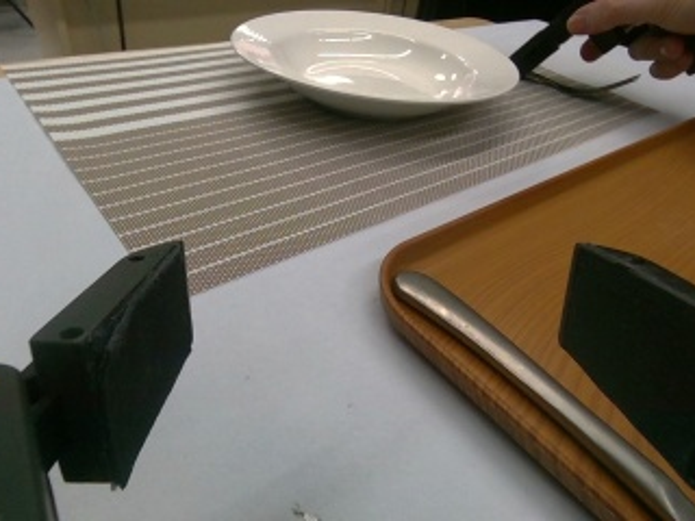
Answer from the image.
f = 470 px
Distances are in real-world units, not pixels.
point-to-point distance the point at x=557, y=441–the point at x=485, y=29: 59 centimetres.
the point at x=476, y=176 distance from the point at x=166, y=222: 18 centimetres.
the point at x=261, y=259/the point at x=476, y=176 closer to camera: The point at x=261, y=259.
the point at x=485, y=29 depth (from camera): 61 centimetres.
camera depth of the point at x=559, y=85: 44 centimetres.
closer to camera (the point at x=166, y=222 vs the point at x=557, y=441): The point at x=557, y=441.
